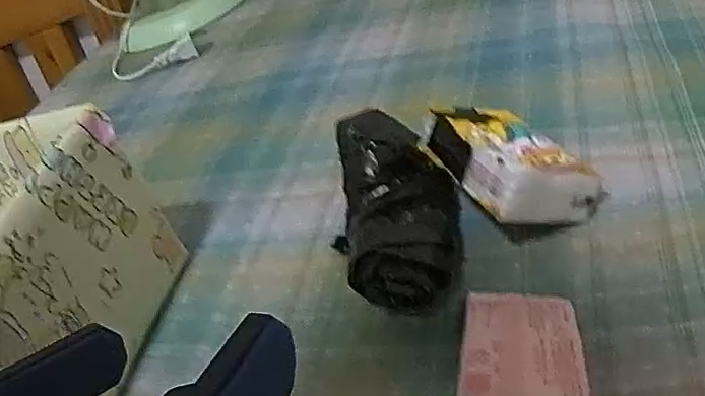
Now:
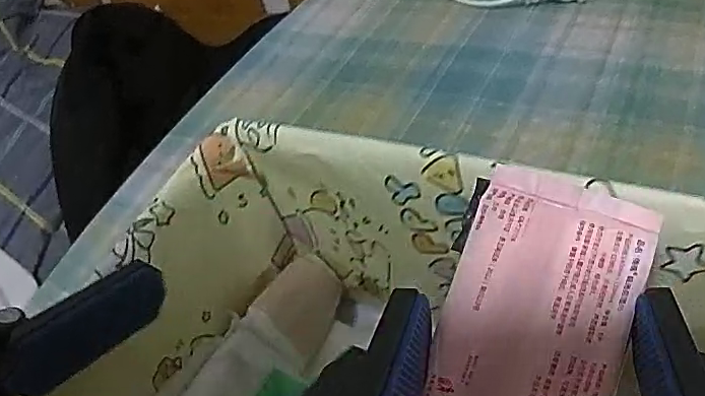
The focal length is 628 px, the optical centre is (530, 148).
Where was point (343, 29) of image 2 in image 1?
hidden
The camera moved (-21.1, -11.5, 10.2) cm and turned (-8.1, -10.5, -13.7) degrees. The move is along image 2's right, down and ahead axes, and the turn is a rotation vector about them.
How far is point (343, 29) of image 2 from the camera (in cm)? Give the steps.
Match in image 1: hidden, so can't triangulate
Depth by eye ≈ 43.8 cm
